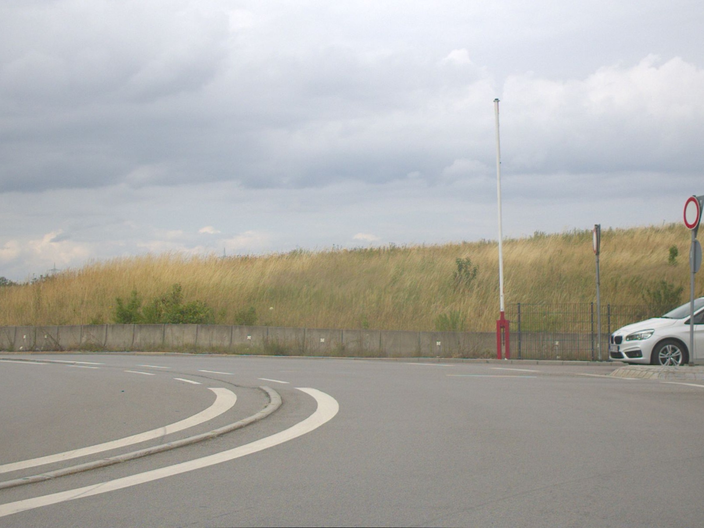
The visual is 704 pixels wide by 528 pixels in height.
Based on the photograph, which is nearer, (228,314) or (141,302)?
(228,314)

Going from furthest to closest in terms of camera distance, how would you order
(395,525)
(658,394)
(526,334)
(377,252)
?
(377,252)
(526,334)
(658,394)
(395,525)

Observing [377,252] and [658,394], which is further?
[377,252]

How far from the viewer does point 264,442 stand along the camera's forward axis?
13978 mm

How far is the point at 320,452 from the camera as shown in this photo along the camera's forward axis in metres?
13.2

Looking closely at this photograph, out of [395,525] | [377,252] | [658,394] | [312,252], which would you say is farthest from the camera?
[312,252]

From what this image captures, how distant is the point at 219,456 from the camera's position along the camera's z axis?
1275cm

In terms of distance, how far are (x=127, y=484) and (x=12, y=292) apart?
44878mm

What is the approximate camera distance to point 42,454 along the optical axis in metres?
12.8

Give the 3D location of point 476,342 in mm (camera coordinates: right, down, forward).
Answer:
(3180, 2004, 38537)

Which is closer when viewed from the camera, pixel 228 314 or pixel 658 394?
pixel 658 394

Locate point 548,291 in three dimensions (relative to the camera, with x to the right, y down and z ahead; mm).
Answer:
(6016, 850, 46393)

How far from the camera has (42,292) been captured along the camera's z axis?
51.9 meters

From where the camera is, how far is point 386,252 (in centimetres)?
5460

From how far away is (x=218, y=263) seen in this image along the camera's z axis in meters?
48.6

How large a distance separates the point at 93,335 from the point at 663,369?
2035 centimetres

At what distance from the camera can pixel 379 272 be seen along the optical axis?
47.9 metres

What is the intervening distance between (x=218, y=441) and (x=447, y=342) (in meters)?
25.3

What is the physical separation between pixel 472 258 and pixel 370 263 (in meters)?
3.47

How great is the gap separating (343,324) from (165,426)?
85.2 feet

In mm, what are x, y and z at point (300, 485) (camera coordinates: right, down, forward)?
(-380, 1619, 11123)

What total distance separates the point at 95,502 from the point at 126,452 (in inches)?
118

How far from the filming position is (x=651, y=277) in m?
46.0
